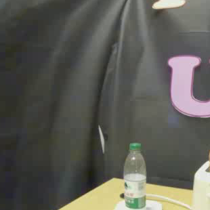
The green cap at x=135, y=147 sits 22.1 inches from the camera.
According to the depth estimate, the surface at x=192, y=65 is 34.1 inches from the camera.
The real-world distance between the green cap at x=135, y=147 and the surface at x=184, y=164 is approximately 16.4 inches.
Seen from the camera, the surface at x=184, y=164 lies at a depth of 33.5 inches.
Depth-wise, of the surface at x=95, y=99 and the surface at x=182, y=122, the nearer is the surface at x=182, y=122.
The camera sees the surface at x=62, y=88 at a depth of 39.1 inches.
